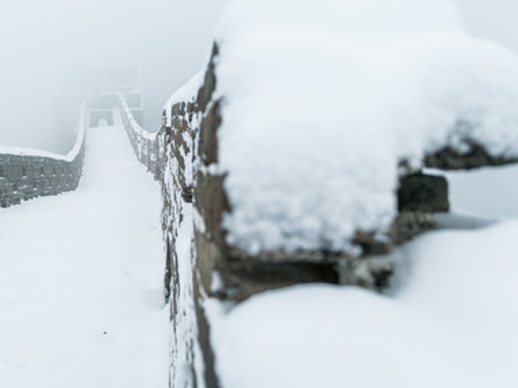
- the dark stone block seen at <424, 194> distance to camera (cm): 113.0
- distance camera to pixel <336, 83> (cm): 101.0
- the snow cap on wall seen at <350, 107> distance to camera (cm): 96.8
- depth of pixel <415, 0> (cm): 124.7
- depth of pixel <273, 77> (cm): 101.6
